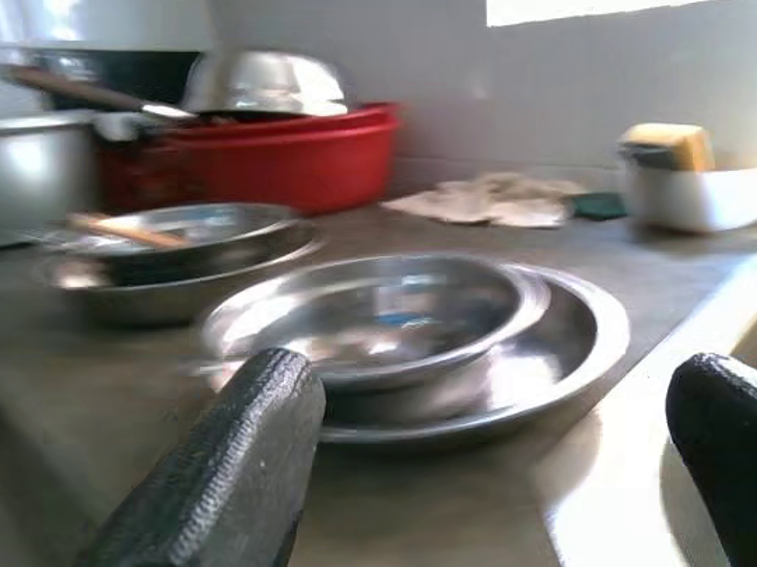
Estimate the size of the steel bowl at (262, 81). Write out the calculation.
Actual size: about 18.0 cm
Edge pixels: (188, 80), (342, 84)
Size in pixels = sqrt((342 - 188)^2 + (84 - 80)^2) = 154 px
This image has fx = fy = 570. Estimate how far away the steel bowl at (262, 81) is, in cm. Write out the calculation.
Depth = focal length * actual size / size in pixels = 570 * 18.0 / 154 = 66.6 cm
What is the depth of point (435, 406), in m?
0.21
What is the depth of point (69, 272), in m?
0.37
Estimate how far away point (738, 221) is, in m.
0.50
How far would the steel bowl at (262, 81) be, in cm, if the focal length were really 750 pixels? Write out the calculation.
Depth = focal length * actual size / size in pixels = 750 * 18.0 / 154 = 87.7 cm
